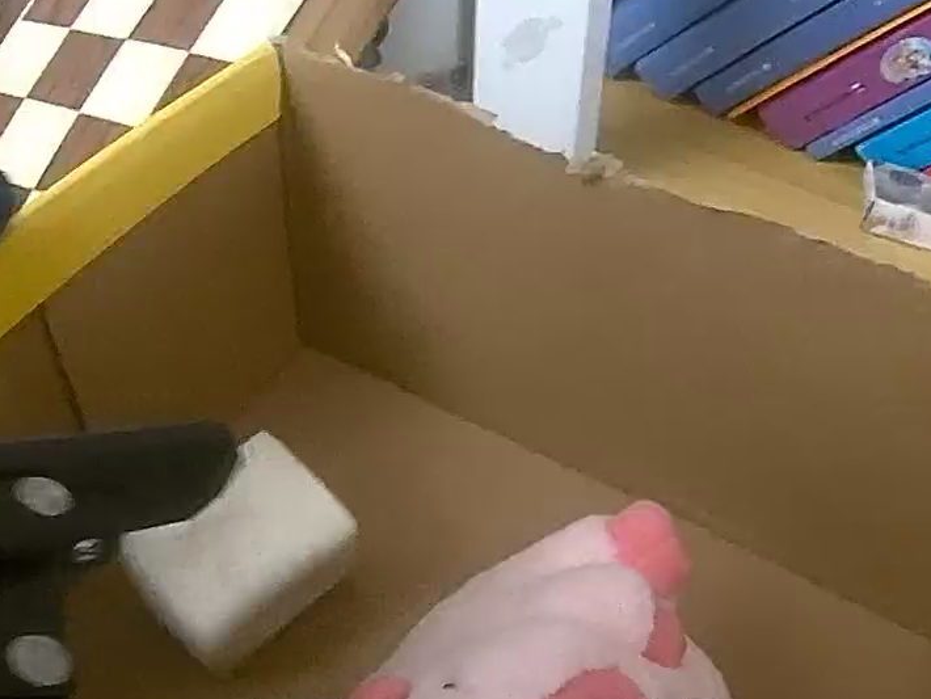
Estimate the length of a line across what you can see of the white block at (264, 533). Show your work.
Actual span ≈ 5.8 cm
Edges: (156, 619), (326, 485)
Span in pixels = √((326 - 156)² + (619 - 485)²) = 216 px
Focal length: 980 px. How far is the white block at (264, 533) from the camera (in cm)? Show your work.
Depth = focal length × actual span / span in pixels = 980 × 5.8 / 216 = 26.3 cm
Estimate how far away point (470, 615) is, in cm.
14.4
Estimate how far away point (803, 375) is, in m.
0.238
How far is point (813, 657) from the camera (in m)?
0.276
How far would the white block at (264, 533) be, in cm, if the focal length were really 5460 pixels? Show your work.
Depth = focal length × actual span / span in pixels = 5460 × 5.8 / 216 = 146.6 cm
